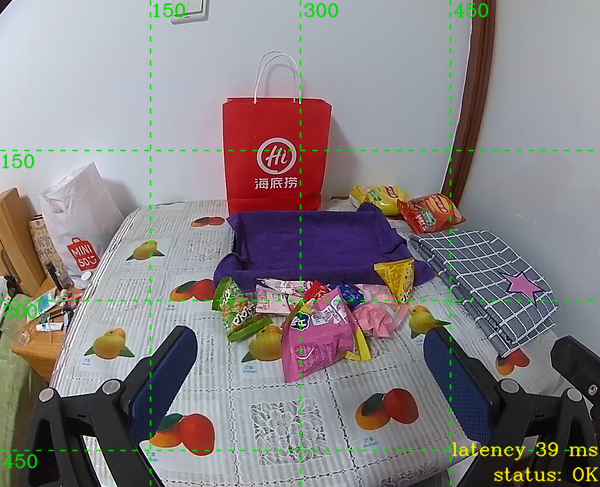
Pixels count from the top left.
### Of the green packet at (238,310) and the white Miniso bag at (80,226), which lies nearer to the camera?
the green packet

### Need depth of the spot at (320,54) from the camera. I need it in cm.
about 54.3 cm

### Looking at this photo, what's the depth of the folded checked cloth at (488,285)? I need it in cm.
about 43.0 cm

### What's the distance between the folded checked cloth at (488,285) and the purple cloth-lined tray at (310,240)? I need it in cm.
about 37.7 cm

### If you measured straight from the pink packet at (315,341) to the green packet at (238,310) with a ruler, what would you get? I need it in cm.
about 11.6 cm

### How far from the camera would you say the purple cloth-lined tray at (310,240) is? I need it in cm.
about 56.9 cm

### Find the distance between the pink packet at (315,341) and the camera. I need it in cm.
about 30.9 cm

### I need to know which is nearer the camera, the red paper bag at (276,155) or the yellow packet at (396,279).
the yellow packet

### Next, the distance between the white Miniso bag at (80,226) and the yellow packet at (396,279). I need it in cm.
about 71.2 cm

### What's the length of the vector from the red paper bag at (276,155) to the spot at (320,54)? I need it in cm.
about 28.8 cm

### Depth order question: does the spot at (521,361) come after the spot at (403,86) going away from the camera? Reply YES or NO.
NO

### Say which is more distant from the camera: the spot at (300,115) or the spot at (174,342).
the spot at (300,115)

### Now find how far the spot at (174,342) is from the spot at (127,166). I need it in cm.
about 70.7 cm

